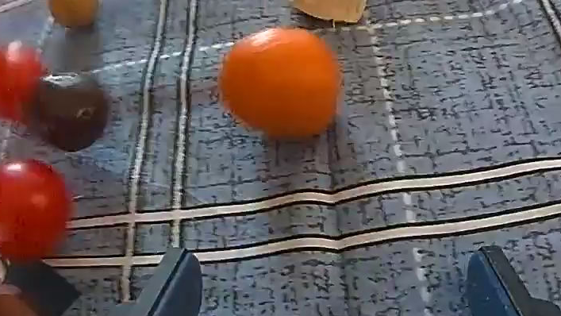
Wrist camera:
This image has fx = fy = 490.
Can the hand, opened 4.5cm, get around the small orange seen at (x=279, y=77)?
Yes.
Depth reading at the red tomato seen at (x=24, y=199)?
12.2cm.
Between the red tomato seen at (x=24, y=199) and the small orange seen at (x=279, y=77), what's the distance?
8.4cm.
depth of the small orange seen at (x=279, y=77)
12.6cm.
